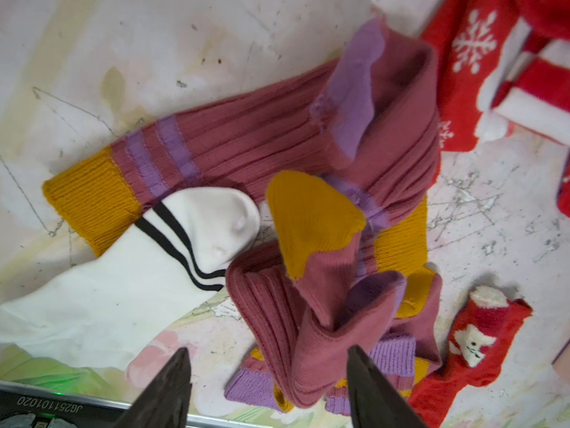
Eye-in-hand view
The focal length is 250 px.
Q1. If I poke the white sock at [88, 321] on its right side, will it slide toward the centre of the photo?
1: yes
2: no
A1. 2

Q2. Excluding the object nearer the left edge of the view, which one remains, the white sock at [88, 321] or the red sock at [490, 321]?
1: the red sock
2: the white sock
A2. 1

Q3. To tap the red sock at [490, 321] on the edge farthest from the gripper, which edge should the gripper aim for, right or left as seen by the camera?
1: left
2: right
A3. 2

